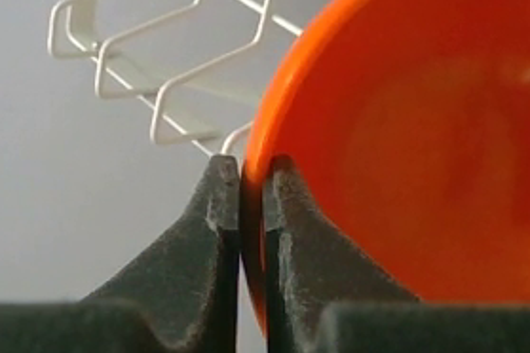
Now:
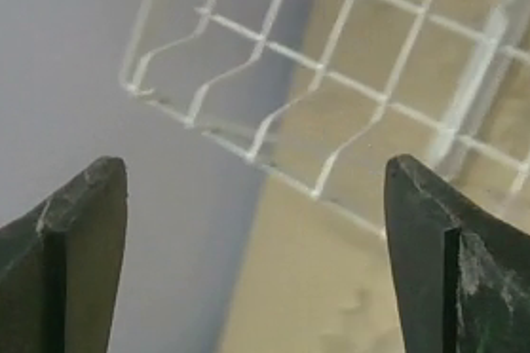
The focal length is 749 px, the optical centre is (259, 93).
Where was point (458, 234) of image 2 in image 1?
on the gripper
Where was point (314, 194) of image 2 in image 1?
hidden
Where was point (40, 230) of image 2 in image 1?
on the gripper
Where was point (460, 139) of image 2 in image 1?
hidden
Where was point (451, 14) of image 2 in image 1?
out of view
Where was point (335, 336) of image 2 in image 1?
out of view
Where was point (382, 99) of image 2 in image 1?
hidden
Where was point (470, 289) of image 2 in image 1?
on the gripper
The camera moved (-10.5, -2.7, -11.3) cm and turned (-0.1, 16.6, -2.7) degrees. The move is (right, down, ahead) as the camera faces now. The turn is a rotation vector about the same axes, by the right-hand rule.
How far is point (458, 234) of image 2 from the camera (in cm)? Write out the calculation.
Same point in image 1: it moves with the camera, so can't triangulate
Estimated depth ≈ 10.0 cm
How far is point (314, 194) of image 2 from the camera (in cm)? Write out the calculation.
Same point in image 1: hidden, so can't triangulate
Estimated depth ≈ 56.9 cm
